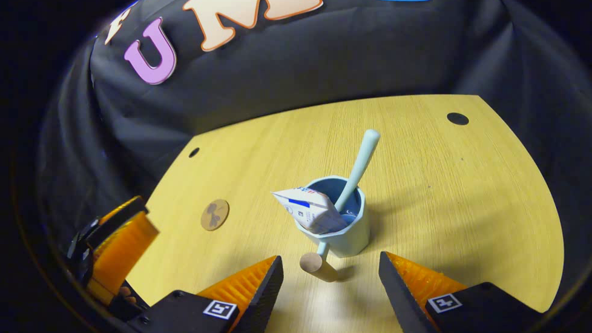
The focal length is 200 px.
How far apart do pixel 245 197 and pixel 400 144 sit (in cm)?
35.4

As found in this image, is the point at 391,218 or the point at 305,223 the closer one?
the point at 305,223

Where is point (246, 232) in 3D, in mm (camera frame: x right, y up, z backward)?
(-99, -139, -341)

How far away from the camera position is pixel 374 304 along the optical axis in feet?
0.562

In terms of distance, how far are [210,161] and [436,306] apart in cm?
66.8

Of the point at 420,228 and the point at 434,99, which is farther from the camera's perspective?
the point at 434,99

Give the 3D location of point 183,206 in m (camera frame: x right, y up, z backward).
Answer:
(-0.335, -0.122, -0.489)

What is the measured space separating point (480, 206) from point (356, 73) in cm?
47.5

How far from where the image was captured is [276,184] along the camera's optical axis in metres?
0.407

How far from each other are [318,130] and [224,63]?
0.393 m

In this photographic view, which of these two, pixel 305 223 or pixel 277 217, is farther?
pixel 277 217

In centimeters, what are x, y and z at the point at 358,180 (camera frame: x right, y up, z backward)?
(6.1, -1.5, -18.4)

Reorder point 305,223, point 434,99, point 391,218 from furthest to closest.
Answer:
1. point 434,99
2. point 391,218
3. point 305,223

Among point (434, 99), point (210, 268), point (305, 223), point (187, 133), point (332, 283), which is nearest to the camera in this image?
point (305, 223)

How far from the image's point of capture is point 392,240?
0.750ft

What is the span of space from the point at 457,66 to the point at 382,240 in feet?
1.898

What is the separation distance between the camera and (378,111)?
474mm

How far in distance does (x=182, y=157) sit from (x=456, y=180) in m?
0.943

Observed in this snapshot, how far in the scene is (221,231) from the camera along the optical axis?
14.39 inches

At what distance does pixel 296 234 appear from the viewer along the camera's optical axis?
0.300 m

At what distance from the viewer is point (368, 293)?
0.609 feet

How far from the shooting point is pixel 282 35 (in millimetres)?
416

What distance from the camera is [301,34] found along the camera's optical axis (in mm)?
406
